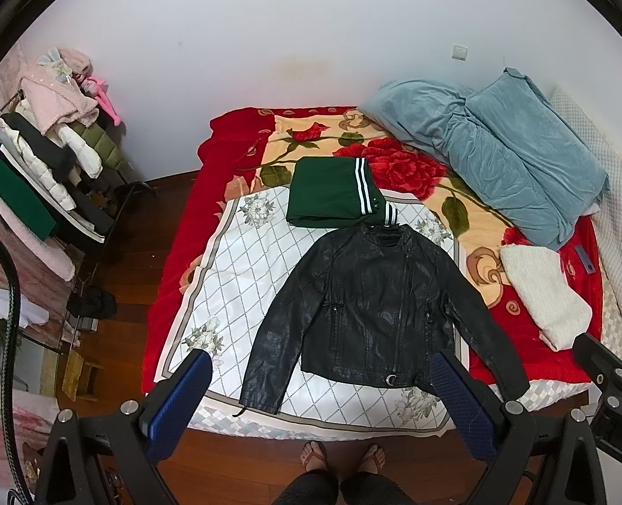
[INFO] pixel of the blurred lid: Blurred lid not visible
[INFO] the spot at (138, 256) z-depth (inches): 52.2
[INFO] greater camera distance (the spot at (185, 107), the bed located at (179, 256)): spot at (185, 107)
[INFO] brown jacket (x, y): No brown jacket visible
[INFO] the black jacket located at (374, 299)-to-spot at (426, 192) depth gap (inches): 8.5
